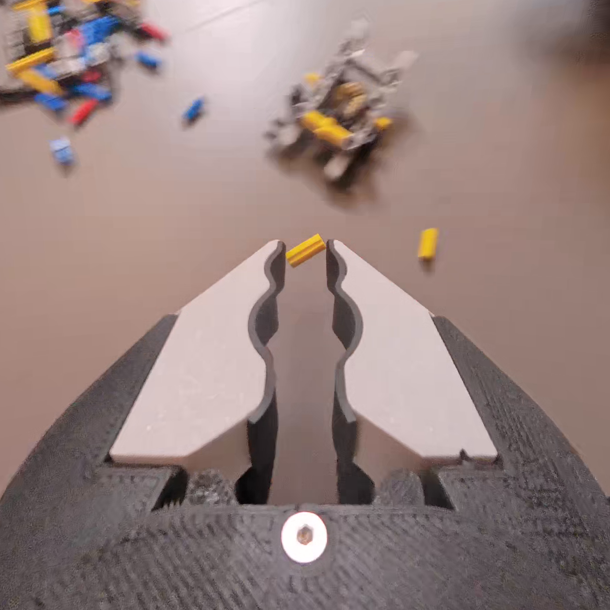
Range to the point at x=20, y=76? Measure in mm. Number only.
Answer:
199
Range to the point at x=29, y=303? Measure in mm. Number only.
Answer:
187
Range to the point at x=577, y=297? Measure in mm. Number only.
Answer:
228
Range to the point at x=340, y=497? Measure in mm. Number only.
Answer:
195
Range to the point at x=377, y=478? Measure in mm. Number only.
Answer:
75
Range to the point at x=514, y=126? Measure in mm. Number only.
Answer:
238
